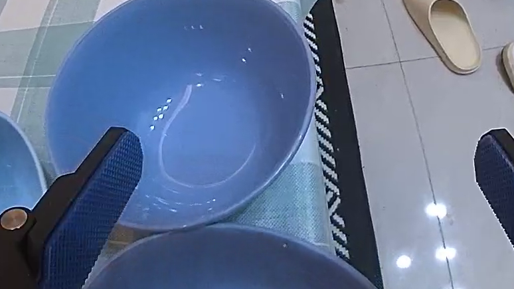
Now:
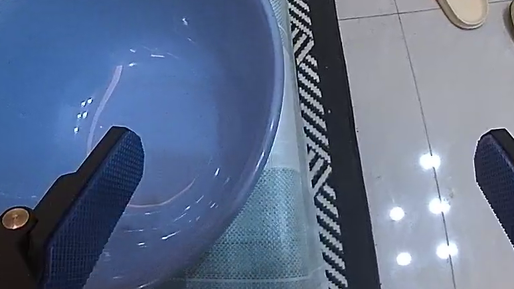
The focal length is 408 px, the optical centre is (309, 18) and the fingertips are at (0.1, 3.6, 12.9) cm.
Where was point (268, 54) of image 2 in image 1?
[304, 75]
